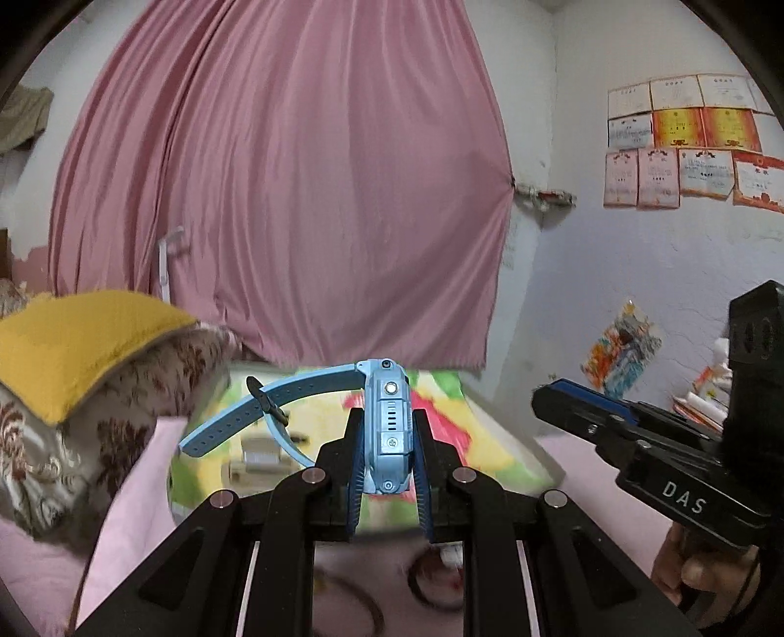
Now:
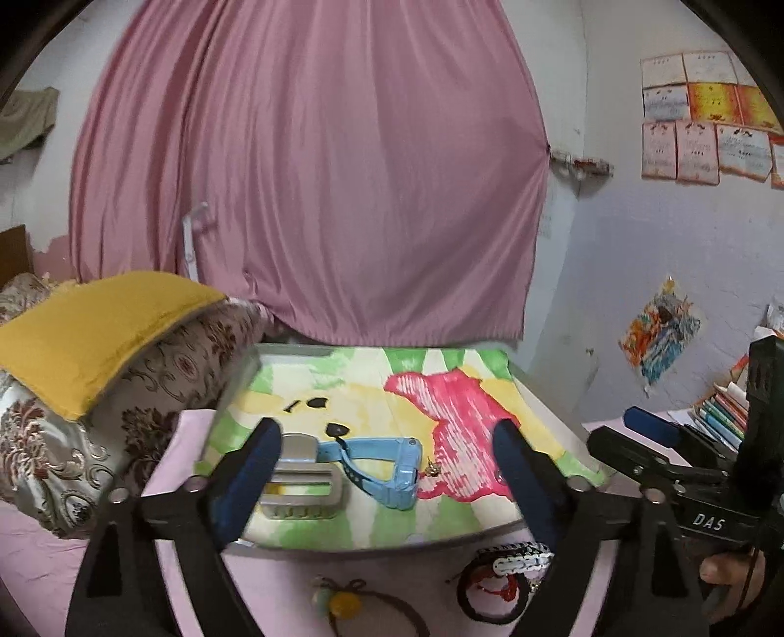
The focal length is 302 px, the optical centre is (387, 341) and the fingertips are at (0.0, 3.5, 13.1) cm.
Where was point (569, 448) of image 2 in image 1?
[518, 458]
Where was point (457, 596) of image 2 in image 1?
[409, 584]
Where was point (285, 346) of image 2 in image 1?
[253, 367]
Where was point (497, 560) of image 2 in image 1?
[444, 553]
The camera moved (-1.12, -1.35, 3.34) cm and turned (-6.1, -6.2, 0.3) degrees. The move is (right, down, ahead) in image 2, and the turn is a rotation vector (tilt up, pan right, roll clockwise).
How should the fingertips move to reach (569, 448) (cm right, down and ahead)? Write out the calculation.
Match in image 1: (518, 458)
Lens distortion: too large to triangulate
Depth by eye ≈ 27.3 cm
Right of the camera ≈ 20.0 cm
Down from the camera ≈ 11.8 cm
Offset = (right, down, depth) − fingertips = (20.0, 11.8, 27.3) − (0.0, 3.5, 13.1) = (20.0, 8.3, 14.2) cm
Between the fingers? no
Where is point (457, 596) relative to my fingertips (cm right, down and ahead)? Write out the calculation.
Match in image 1: (409, 584)
Lens distortion: too large to triangulate
Depth by eye ≈ 13.7 cm
Right of the camera ≈ 4.5 cm
Down from the camera ≈ 16.2 cm
Offset = (right, down, depth) − fingertips = (4.5, 16.2, 13.7) − (0.0, 3.5, 13.1) = (4.5, 12.7, 0.6) cm
Between the fingers? no
